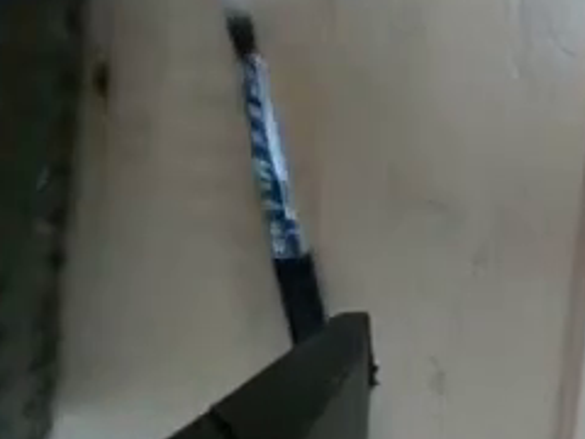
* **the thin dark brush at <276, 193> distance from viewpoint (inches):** 5
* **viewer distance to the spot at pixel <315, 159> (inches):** 5
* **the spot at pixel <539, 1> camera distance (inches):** 4
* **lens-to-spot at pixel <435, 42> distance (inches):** 4
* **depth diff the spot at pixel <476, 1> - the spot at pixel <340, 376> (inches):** 1
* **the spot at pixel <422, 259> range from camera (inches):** 5
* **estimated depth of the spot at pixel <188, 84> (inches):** 5
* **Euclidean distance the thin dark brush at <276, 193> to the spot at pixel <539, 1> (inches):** 2
